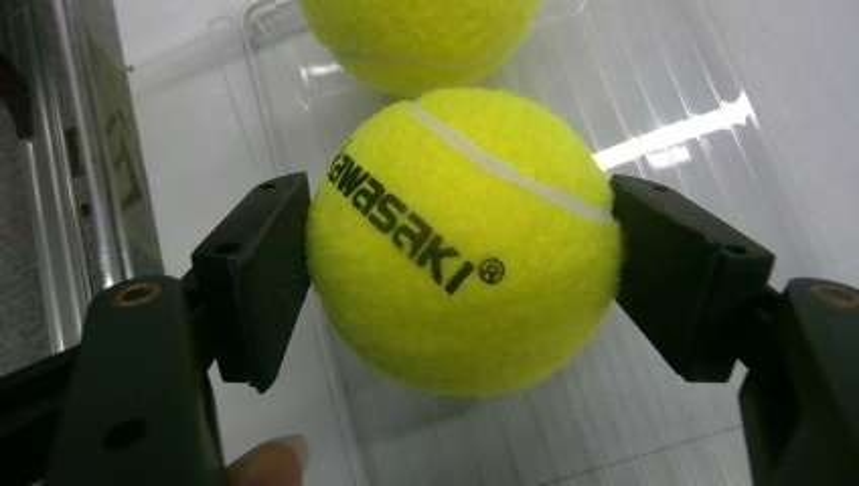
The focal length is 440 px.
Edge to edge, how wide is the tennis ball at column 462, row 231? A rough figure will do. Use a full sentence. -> The tennis ball at column 462, row 231 is approximately 7cm in width.
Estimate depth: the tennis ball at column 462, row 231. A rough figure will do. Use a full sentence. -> The depth of the tennis ball at column 462, row 231 is 8cm.
